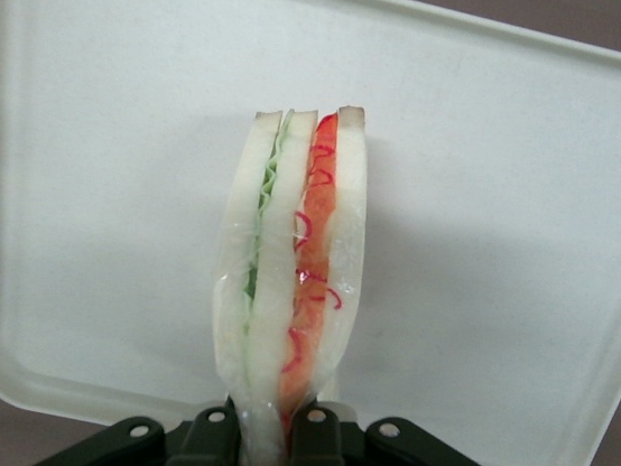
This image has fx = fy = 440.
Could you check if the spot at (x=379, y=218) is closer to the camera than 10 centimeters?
No
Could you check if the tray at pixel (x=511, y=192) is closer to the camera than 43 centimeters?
Yes
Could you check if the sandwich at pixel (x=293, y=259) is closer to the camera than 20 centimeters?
Yes
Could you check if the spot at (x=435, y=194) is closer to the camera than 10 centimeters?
No
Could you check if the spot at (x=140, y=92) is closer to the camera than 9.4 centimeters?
No
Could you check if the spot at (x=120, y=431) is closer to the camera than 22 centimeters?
Yes
